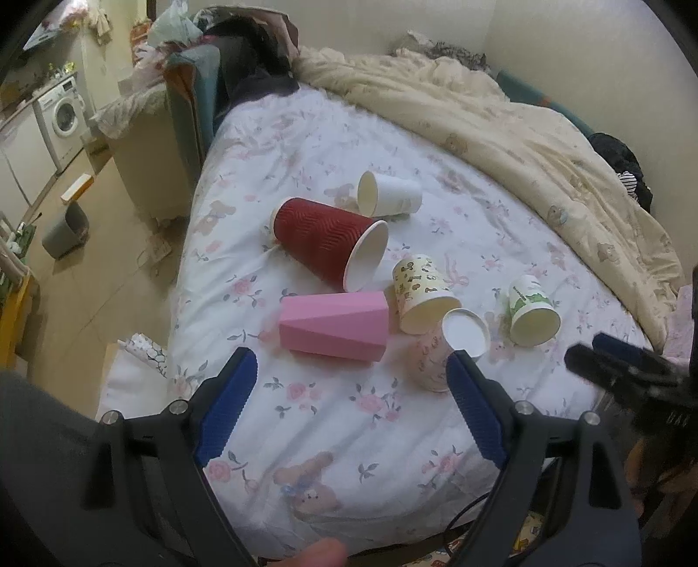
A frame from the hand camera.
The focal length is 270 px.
(1) How far does the floral bed at x=306, y=166 lie from the point of view of this shot? Round it.
Solution: 0.43 metres
(2) distance camera the spot at pixel x=447, y=487
Round it.
Solution: 0.19 metres
(3) Estimate how far from the lens the spot at pixel x=328, y=281 is. Round it.
Solution: 0.29 metres
